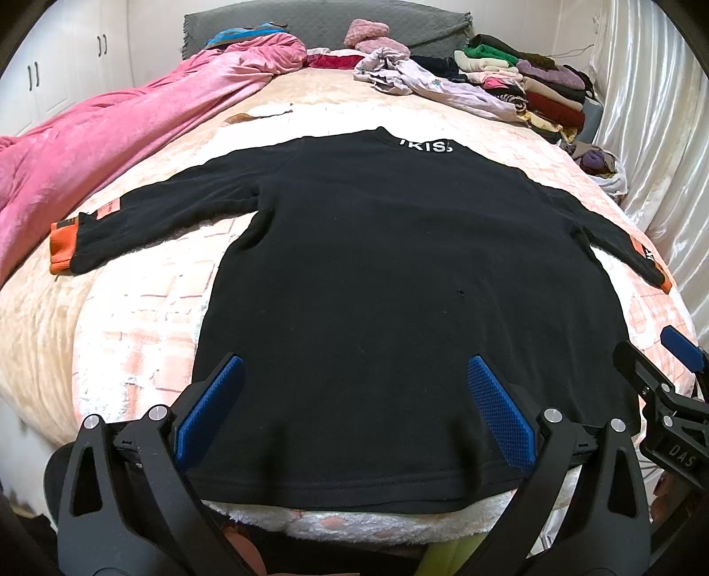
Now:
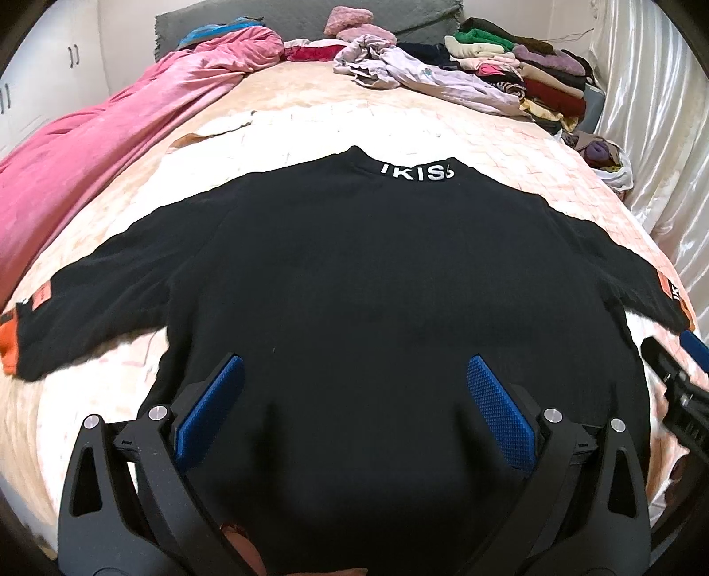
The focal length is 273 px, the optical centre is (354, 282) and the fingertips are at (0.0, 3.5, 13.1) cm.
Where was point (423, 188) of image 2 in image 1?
[429, 157]
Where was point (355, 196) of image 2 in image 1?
[380, 156]
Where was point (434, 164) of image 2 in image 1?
[437, 141]
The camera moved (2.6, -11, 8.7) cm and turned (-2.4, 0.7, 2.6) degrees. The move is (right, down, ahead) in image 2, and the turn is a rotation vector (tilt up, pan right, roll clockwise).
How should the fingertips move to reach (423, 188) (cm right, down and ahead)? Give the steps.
Match in image 1: (429, 157)
Lens distortion: too large to triangulate
Depth by eye ≈ 27.0 cm
Right of the camera ≈ 7.3 cm
Down from the camera ≈ -9.9 cm
From the fingertips = (right, down, depth) − fingertips = (7.3, -9.9, 27.0) − (0.0, 3.5, 13.1) = (7.3, -13.4, 13.9) cm
Would the fingertips close on that exact spot? no
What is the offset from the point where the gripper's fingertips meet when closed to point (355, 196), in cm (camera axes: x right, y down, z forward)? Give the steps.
Match in image 1: (380, 156)
Lens distortion: too large to triangulate
Depth by eye ≈ 25.2 cm
Right of the camera ≈ 0.1 cm
Down from the camera ≈ -8.2 cm
From the fingertips = (right, down, depth) − fingertips = (0.1, -8.2, 25.2) − (0.0, 3.5, 13.1) = (0.1, -11.7, 12.1) cm
Would the fingertips close on that exact spot? no
